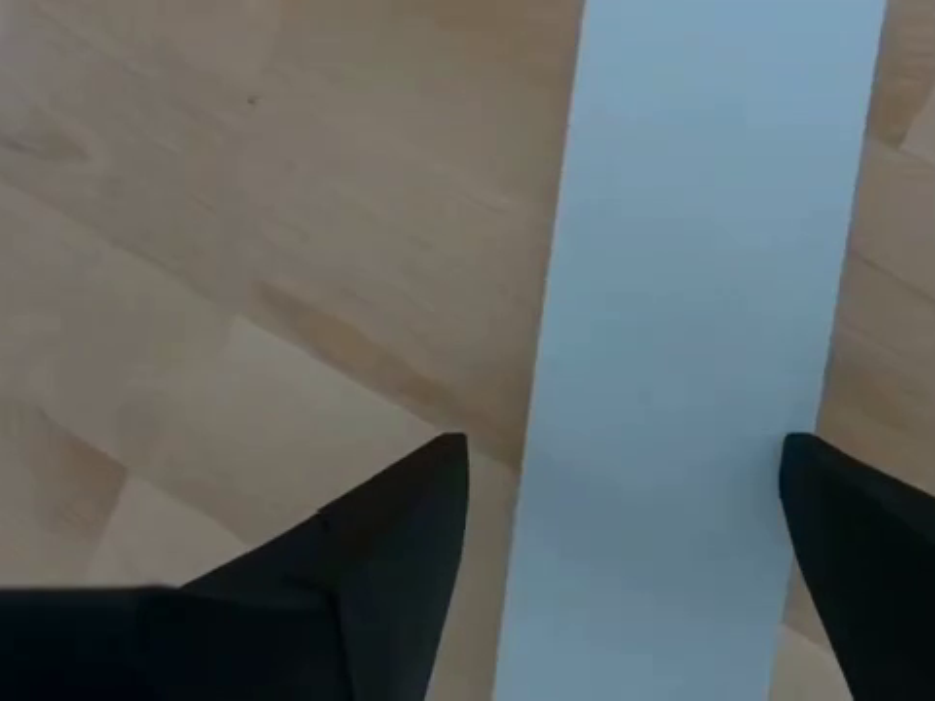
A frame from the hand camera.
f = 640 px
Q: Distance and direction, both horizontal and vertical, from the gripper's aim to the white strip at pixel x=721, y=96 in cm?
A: Pointing the fingers straight at the white strip at pixel x=721, y=96 calls for a shift of 1.5 centimetres right and 5.9 centimetres up.
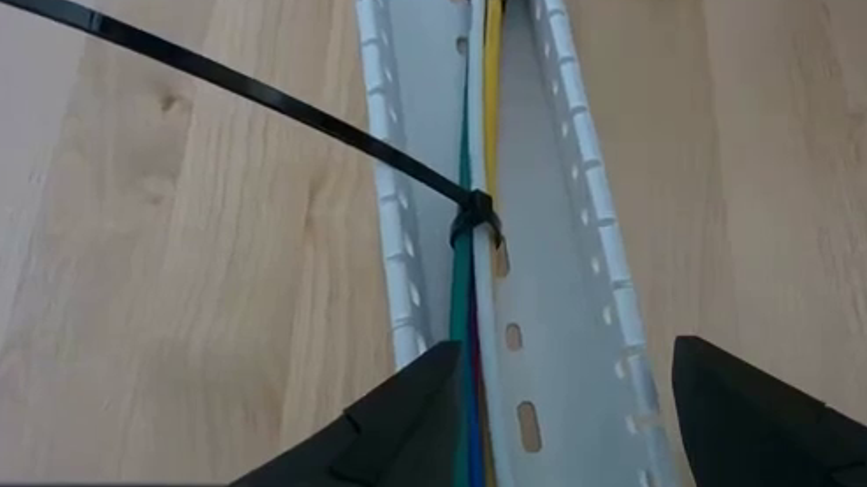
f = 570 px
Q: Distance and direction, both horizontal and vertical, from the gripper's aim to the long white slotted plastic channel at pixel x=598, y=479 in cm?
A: Pointing the fingers straight at the long white slotted plastic channel at pixel x=598, y=479 calls for a shift of 1.2 centimetres right and 4.5 centimetres down.
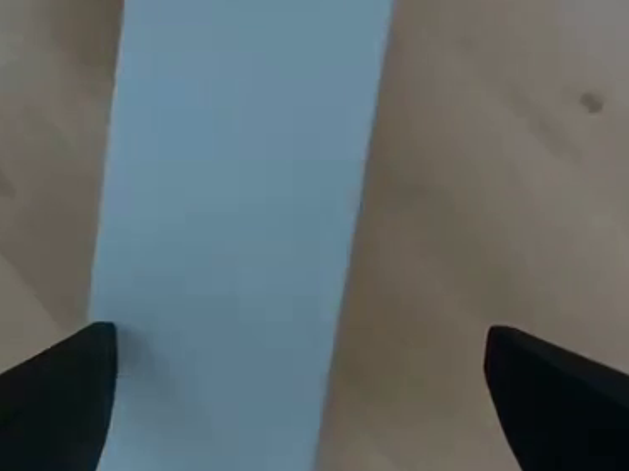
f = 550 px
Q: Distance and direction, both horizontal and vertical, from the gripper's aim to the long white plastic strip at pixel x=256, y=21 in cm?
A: Pointing the fingers straight at the long white plastic strip calls for a shift of 0.8 centimetres left and 6.0 centimetres up.
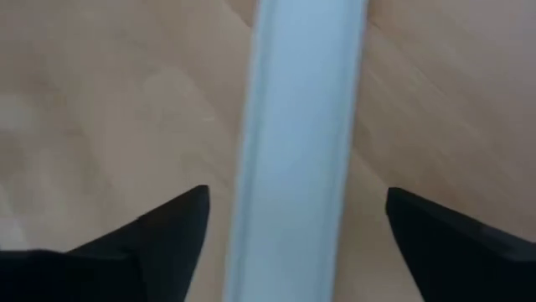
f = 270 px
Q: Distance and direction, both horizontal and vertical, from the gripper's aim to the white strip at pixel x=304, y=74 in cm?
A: Pointing the fingers straight at the white strip calls for a shift of 0.8 centimetres right and 4.4 centimetres up.
